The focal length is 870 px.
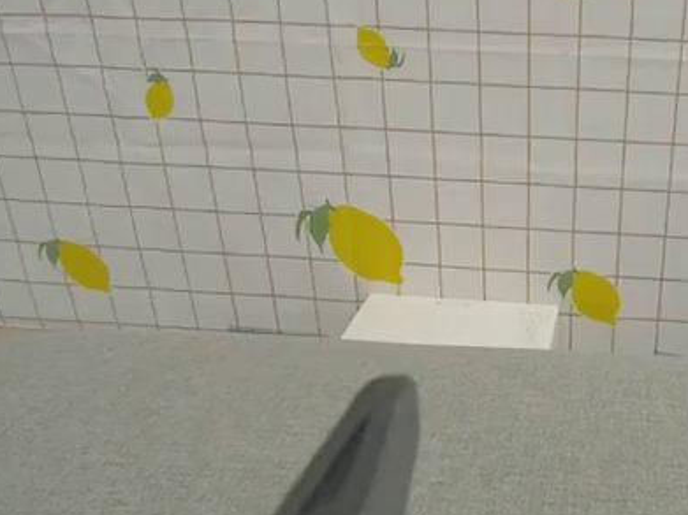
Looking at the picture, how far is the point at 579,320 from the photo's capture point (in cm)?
97.1

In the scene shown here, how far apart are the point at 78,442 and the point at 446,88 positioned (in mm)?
602

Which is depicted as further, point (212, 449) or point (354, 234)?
point (354, 234)

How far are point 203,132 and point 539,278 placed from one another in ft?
1.30

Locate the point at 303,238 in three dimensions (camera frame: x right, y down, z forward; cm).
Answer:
(-4.3, -2.1, 103.2)

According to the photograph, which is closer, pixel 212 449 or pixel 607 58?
pixel 212 449

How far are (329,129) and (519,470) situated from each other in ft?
2.20

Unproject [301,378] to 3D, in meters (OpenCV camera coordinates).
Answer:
(-0.021, 0.061, 0.446)

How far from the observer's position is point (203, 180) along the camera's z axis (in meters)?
1.04

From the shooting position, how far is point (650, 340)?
95.4 centimetres

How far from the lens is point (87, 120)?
1.05 m

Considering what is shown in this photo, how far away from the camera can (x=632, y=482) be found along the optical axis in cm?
32.4

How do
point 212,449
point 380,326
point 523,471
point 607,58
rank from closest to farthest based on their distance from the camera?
point 523,471, point 212,449, point 607,58, point 380,326

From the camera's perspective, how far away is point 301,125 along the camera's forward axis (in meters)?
0.98

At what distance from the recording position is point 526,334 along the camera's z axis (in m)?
0.93

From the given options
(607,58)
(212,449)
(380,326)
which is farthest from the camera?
(380,326)

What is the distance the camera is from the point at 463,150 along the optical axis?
0.93m

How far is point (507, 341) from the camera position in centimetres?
91.4

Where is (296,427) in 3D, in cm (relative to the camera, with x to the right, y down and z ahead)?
(-2.1, 7.6, 39.8)

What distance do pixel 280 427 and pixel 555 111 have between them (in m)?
0.59

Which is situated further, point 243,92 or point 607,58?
point 243,92

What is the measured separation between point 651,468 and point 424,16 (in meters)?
0.65

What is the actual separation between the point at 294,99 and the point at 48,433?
1.958 feet
